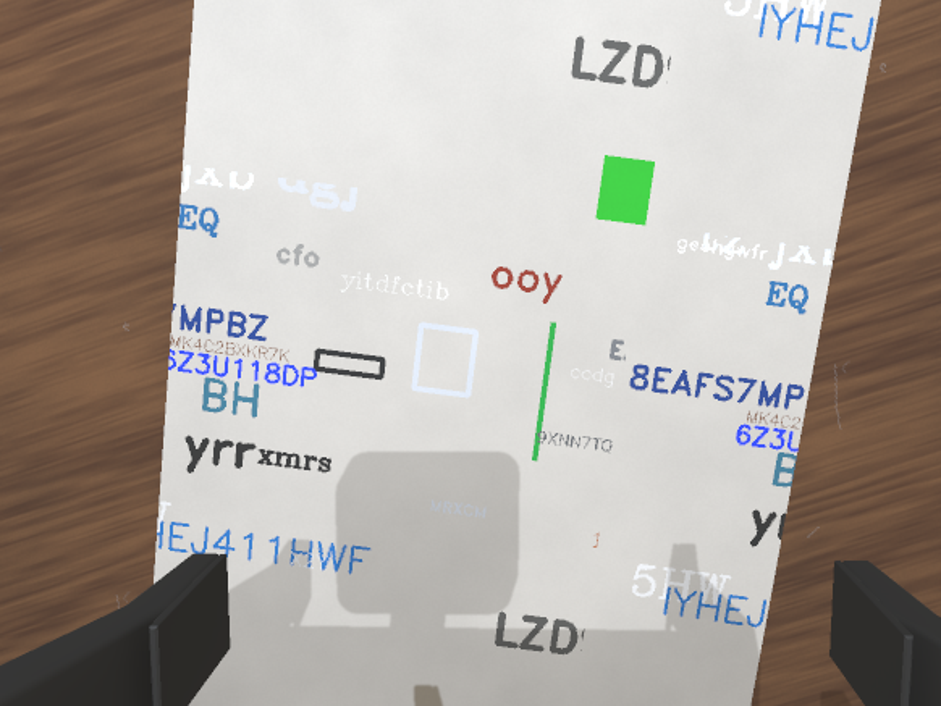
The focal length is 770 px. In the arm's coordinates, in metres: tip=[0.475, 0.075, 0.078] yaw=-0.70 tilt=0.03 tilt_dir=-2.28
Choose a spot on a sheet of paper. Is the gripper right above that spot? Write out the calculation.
Sheet of paper: at (502, 304)
Where the gripper would land: (529, 429)
Offset right in the picture ≈ -0.009 m
Offset up in the picture ≈ 0.041 m
Picture right, in the arm's axes = (cos(yaw), sin(yaw)) = (cos(-0.70), sin(-0.70)) = (0.765, -0.644)
Picture up, in the arm's axes = (-sin(yaw), cos(yaw)) = (0.644, 0.765)
Move = offset right * picture right + offset up * picture up = -0.009 * (0.765, -0.644) + 0.041 * (0.644, 0.765) = (0.020, 0.037) m
Target = tip + move = (0.475, 0.075) + (0.020, 0.037) = (0.495, 0.112) m
Length of the move = sqrt(0.020^2 + 0.037^2) = 0.042 m
Lined up (within 0.02 m)? 0.042 >= 0.02, so no
